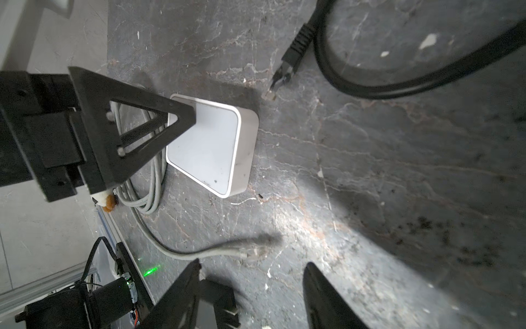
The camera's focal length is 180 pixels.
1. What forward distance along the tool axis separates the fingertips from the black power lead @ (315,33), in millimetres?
around 66 millimetres
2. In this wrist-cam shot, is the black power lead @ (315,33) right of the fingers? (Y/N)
Y
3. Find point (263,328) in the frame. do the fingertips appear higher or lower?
higher
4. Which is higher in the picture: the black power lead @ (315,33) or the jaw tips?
the black power lead @ (315,33)
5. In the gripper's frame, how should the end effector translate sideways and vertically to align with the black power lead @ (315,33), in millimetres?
right: 38 millimetres, up: 104 millimetres
